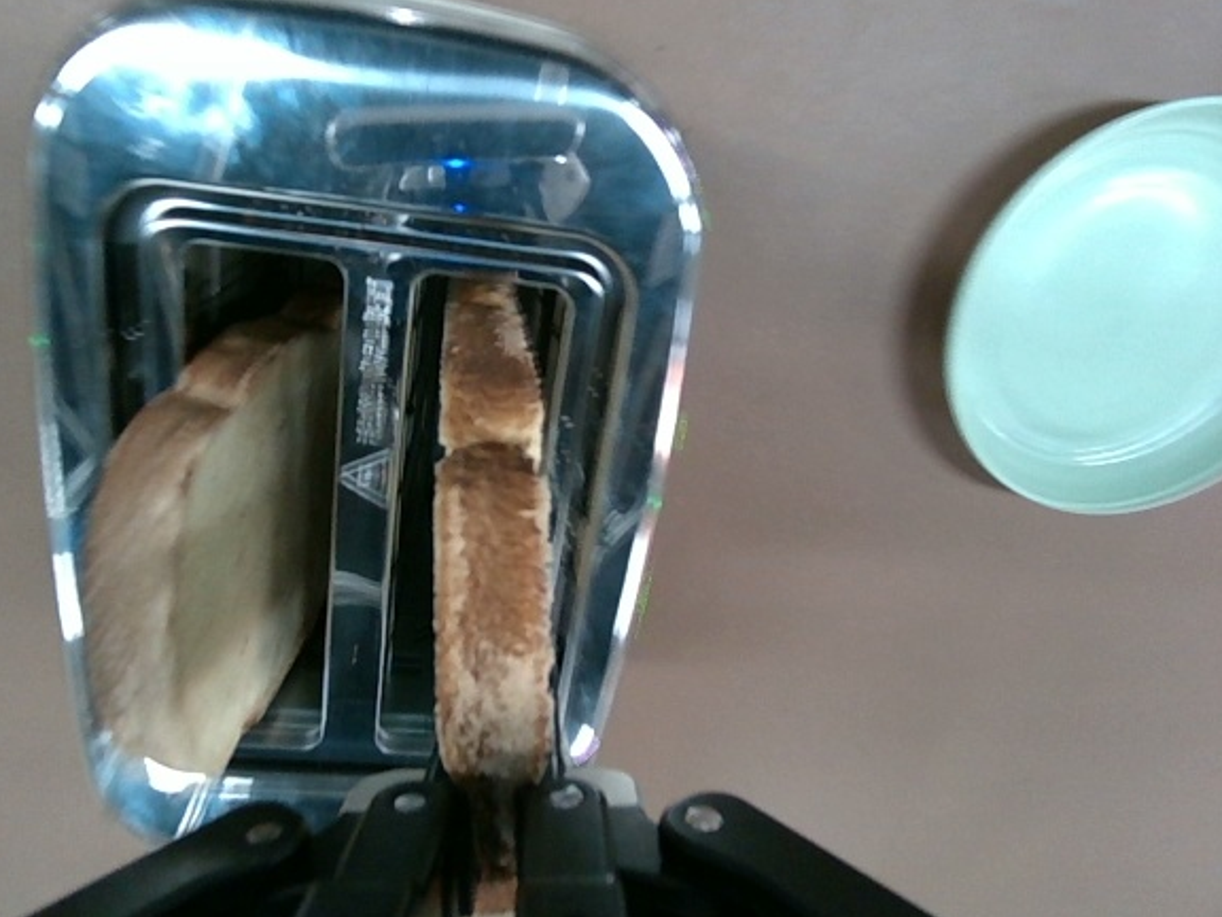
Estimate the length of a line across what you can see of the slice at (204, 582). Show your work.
Actual size ≈ 10.2 cm
Opposite edges: (195, 771), (217, 338)
Size in the image = √((217 − 195)² + (771 − 338)²) = 434 px
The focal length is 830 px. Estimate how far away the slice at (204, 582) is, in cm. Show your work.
Depth = focal length × actual size ÷ size in the image = 830 × 10.2 ÷ 434 = 19.5 cm
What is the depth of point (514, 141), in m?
0.18
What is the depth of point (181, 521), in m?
0.17
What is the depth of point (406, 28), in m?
0.17
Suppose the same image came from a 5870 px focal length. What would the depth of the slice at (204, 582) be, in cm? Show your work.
Depth = focal length × actual size ÷ size in the image = 5870 × 10.2 ÷ 434 = 138.0 cm
